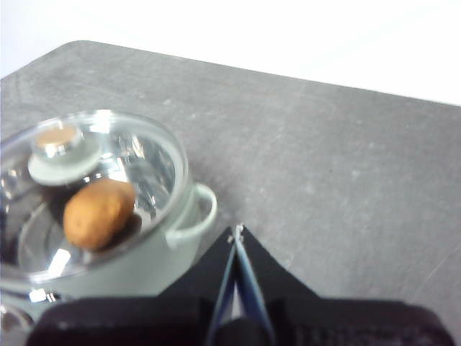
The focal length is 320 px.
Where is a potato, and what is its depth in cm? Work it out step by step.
Position in the image: (98, 213)
Edges: (78, 191), (119, 232)
Apparent size = √((119 − 78)² + (232 − 191)²) = 58 px
Physical size ≈ 6.6 cm
Distance = focal length × physical size / apparent size = 320 × 6.6 / 58 = 36.4 cm
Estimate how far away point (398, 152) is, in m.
0.569
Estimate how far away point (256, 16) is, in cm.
71.9
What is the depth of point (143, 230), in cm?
30.1
